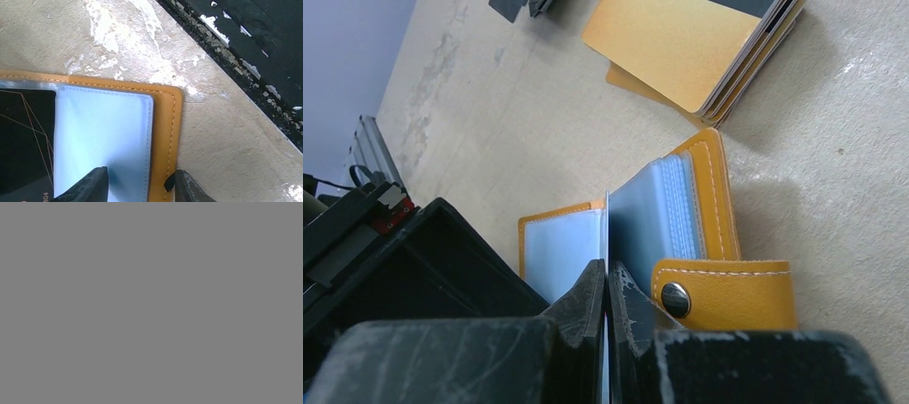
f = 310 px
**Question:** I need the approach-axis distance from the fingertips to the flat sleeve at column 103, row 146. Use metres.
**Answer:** Around 0.016 m.

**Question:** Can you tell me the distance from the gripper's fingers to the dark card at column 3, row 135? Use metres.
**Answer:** Around 0.071 m.

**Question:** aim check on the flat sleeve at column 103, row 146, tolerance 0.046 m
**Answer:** Yes.

